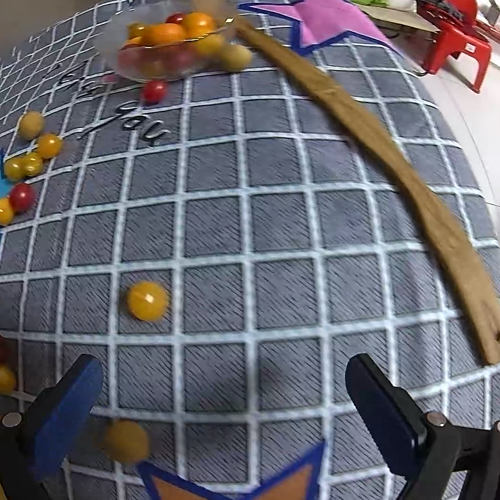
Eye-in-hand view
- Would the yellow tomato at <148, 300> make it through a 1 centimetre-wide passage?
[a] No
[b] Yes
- a
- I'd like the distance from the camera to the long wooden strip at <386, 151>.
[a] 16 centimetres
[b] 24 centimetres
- a
